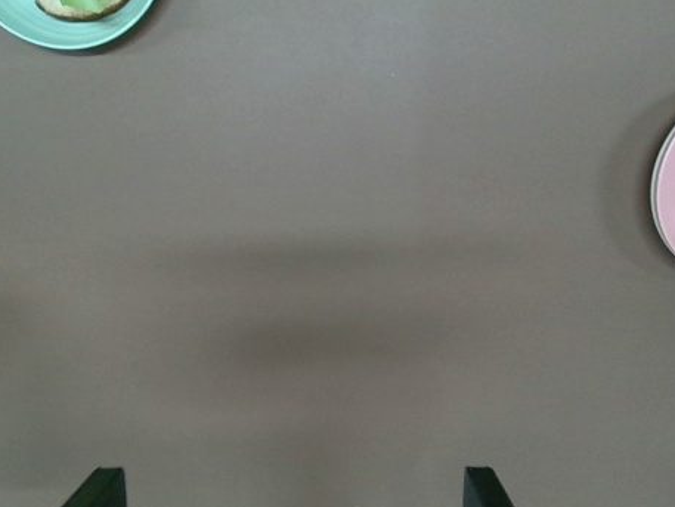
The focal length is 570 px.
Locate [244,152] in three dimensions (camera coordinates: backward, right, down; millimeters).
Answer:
(-570, -93, -100)

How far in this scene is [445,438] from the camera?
2.109 ft

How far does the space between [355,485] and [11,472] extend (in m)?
0.405

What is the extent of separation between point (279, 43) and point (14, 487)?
590 mm

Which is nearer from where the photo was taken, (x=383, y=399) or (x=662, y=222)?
(x=662, y=222)

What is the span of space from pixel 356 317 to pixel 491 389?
6.73 inches

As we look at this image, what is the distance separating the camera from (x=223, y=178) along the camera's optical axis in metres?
0.576

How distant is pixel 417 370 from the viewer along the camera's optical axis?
624 mm

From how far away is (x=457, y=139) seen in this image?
566 millimetres

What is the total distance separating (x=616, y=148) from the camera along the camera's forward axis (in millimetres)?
567

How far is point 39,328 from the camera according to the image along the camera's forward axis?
2.024 ft

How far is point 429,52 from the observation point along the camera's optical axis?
547 mm

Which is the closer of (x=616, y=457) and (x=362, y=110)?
(x=362, y=110)

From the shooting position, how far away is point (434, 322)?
2.004ft

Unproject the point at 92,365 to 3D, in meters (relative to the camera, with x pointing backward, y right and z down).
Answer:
(-0.626, -0.271, 0.124)

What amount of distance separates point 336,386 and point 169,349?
0.187 m

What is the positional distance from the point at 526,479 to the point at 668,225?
32.1 centimetres

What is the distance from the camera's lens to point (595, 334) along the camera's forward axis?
61.3 cm

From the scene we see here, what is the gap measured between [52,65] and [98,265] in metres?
0.201

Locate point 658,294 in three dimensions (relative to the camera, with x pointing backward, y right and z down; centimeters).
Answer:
(-60.2, 33.8, 4.4)

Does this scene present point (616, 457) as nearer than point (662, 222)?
No
